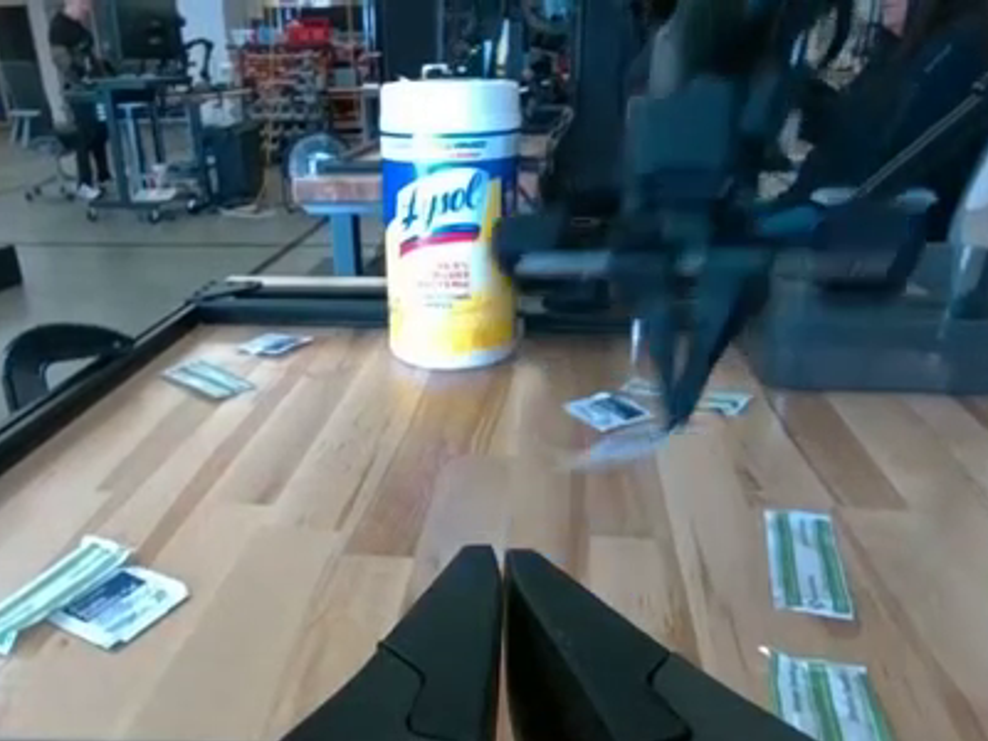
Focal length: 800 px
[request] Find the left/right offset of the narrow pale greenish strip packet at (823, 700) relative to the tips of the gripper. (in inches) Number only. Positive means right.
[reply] 5.6
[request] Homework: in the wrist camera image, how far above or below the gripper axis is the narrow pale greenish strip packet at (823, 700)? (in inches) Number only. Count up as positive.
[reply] -5.6
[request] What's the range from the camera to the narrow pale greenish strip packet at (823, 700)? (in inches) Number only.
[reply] 12.3
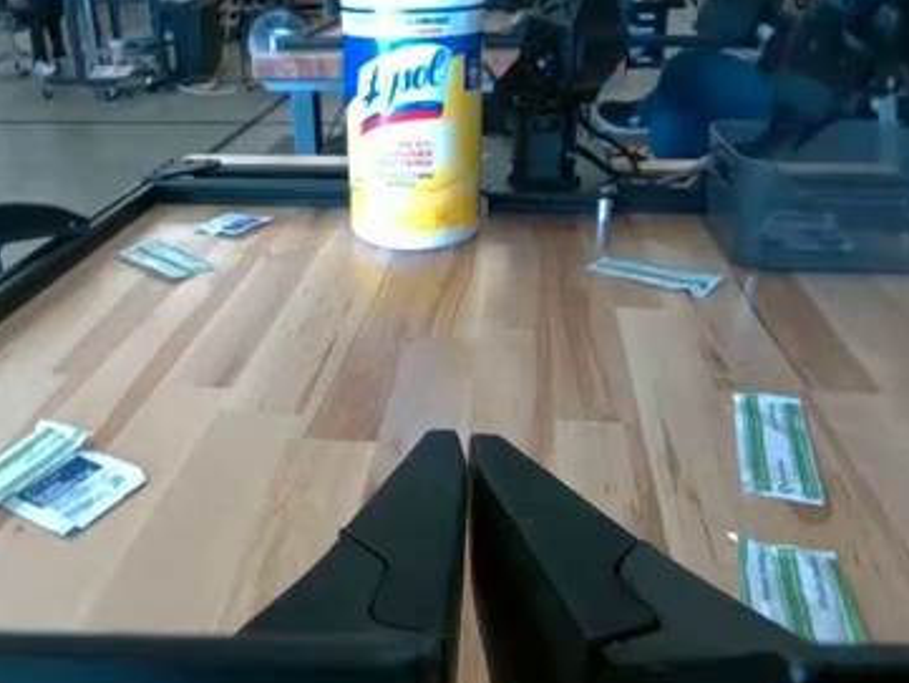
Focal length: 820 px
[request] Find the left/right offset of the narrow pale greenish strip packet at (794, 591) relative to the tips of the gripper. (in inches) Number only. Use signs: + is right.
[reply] 5.5
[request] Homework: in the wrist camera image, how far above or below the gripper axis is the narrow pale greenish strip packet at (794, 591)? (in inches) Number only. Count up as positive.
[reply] -5.6
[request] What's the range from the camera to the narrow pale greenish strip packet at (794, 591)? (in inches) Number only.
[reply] 12.3
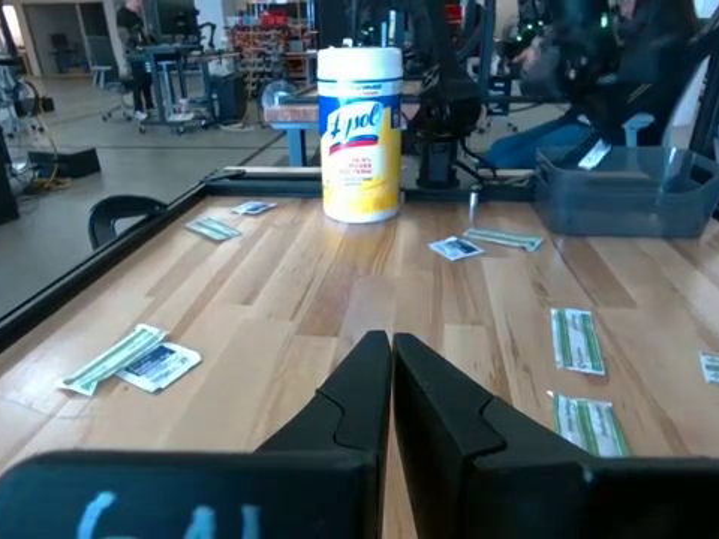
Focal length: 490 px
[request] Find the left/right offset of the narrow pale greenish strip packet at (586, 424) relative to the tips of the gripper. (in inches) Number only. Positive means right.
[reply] 5.6
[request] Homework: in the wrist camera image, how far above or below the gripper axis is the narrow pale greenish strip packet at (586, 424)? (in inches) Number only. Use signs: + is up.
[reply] -5.6
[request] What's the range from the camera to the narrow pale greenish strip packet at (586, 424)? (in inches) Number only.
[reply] 12.3
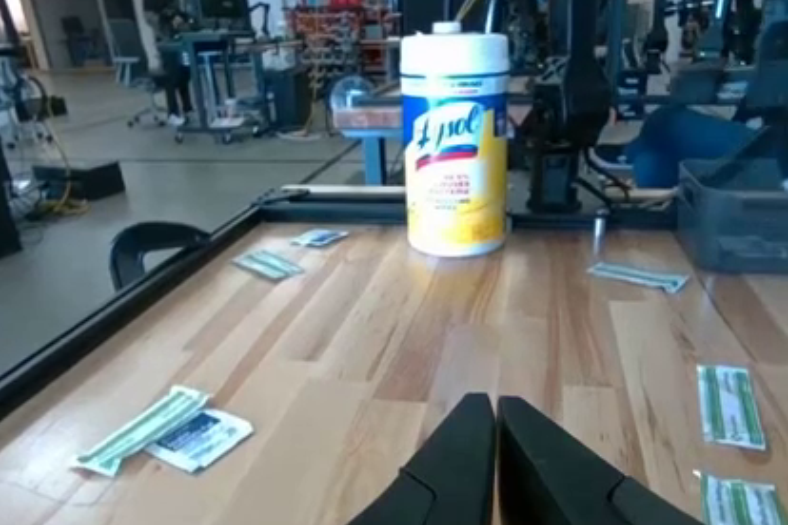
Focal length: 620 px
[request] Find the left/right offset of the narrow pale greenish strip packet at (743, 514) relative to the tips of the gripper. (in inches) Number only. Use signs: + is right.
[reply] 5.5
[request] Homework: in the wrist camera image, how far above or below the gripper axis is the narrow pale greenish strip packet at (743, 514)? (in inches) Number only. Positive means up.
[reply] -5.6
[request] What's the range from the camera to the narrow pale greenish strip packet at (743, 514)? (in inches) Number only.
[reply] 12.3
